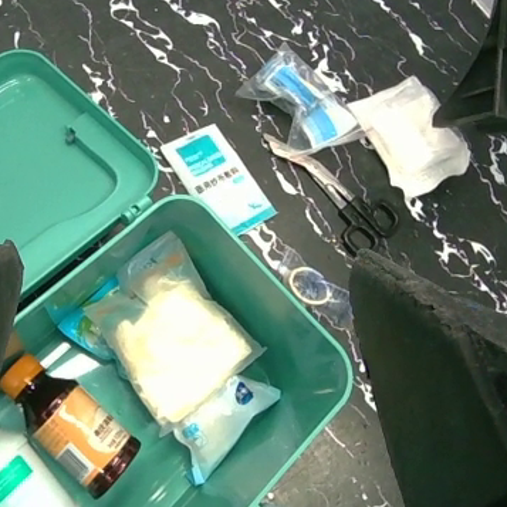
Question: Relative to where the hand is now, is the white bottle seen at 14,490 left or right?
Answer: Left, judging by the image.

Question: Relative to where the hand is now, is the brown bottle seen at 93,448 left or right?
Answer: Left, judging by the image.

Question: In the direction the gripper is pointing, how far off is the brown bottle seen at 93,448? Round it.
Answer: About 2 cm, forward only.

